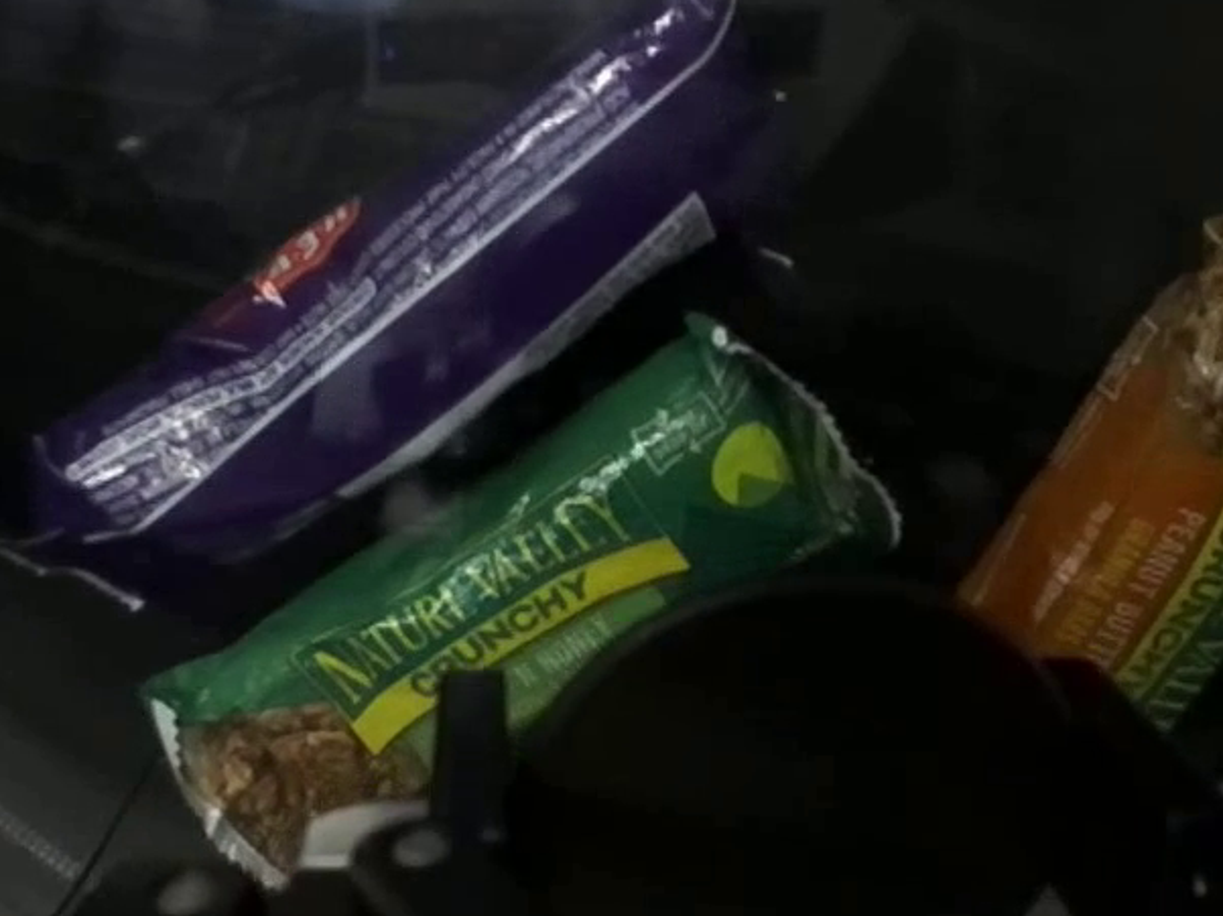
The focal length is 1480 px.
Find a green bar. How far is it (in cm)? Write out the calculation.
Location: (543, 563)
Opposite edges: (172, 766), (828, 412)
Apparent size = sqrt((828 - 172)^2 + (766 - 412)^2) = 745 px
True size ≈ 12.7 cm
Distance from the camera = focal length * true size / apparent size = 1480 * 12.7 / 745 = 25.2 cm
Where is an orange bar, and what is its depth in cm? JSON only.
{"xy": [1175, 502], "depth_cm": 24.1}
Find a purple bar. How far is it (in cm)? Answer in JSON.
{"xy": [384, 299], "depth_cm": 21.8}
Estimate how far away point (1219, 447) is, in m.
0.237
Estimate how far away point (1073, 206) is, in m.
0.242
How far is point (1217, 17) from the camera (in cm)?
22.6
